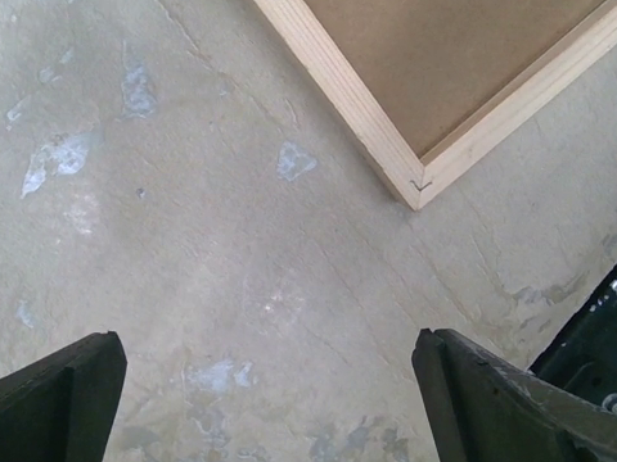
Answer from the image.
Q1. please estimate depth for the spot at pixel column 81, row 356
Give it in m. Answer in JSON.
A1. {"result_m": 0.121}

Q2. please estimate depth for the spot at pixel column 163, row 45
Give it in m. Answer in JSON.
A2. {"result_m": 0.215}

Q3. please estimate depth for the spot at pixel column 94, row 312
Give it in m. Answer in JSON.
A3. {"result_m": 0.240}

Q4. please estimate depth for the spot at pixel column 86, row 145
Give it in m. Answer in JSON.
A4. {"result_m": 0.220}

Q5. please estimate depth for the spot at pixel column 217, row 316
Give it in m. Answer in JSON.
A5. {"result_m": 0.254}

Q6. please estimate depth for the spot at pixel column 203, row 271
Give it in m. Answer in JSON.
A6. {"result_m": 0.246}

